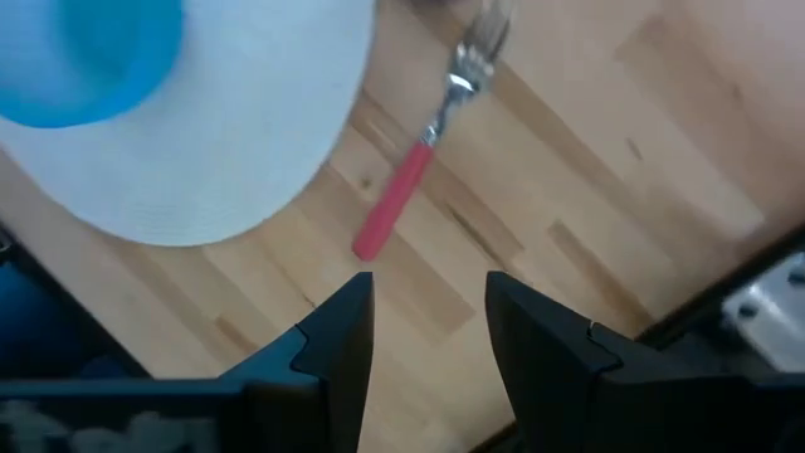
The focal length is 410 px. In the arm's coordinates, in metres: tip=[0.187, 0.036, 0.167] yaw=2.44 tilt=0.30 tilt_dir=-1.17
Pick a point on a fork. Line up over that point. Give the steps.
Fork: at (476, 54)
Where the gripper would land: (485, 193)
Error right in the image ≈ -0.010 m
Error up in the image ≈ 0.087 m
Image right, in the arm's axes = (cos(yaw), sin(yaw)) = (cos(2.44), sin(2.44)) = (-0.764, 0.645)
Image up, in the arm's axes = (-sin(yaw), cos(yaw)) = (-0.645, -0.764)
Move = error right × image right + error up × image up = -0.010 × (-0.764, 0.645) + 0.087 × (-0.645, -0.764) = (-0.048, -0.073) m
Target = tip + move = (0.187, 0.036) + (-0.048, -0.073) = (0.139, -0.037) m
Length of the move = √((-0.048)² + (-0.073)²) = 0.087 m
Lined up before the move (within 0.02 m)? 0.087 ≥ 0.02, so no
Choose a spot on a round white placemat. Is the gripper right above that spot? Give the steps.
Round white placemat: at (174, 174)
Where the gripper would land: (485, 193)
Error right in the image ≈ -0.244 m
Error up in the image ≈ 0.005 m
Image right, in the arm's axes = (cos(yaw), sin(yaw)) = (cos(2.44), sin(2.44)) = (-0.764, 0.645)
Image up, in the arm's axes = (-sin(yaw), cos(yaw)) = (-0.645, -0.764)
Move = error right × image right + error up × image up = -0.244 × (-0.764, 0.645) + 0.005 × (-0.645, -0.764) = (0.183, -0.161) m
Target = tip + move = (0.187, 0.036) + (0.183, -0.161) = (0.370, -0.125) m
Length of the move = √(0.183² + (-0.161)²) = 0.244 m
Lined up (within 0.02 m)? 0.244 ≥ 0.02, so no
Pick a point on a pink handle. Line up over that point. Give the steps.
Pink handle: at (375, 232)
Where the gripper would land: (485, 193)
Error right in the image ≈ -0.075 m
Error up in the image ≈ -0.031 m
Image right, in the arm's axes = (cos(yaw), sin(yaw)) = (cos(2.44), sin(2.44)) = (-0.764, 0.645)
Image up, in the arm's axes = (-sin(yaw), cos(yaw)) = (-0.645, -0.764)
Move = error right × image right + error up × image up = -0.075 × (-0.764, 0.645) + (-0.031) × (-0.645, -0.764) = (0.077, -0.025) m
Target = tip + move = (0.187, 0.036) + (0.077, -0.025) = (0.264, 0.011) m
Length of the move = √(0.077² + (-0.025)²) = 0.081 m
Lined up before the move (within 0.02 m)? 0.081 ≥ 0.02, so no
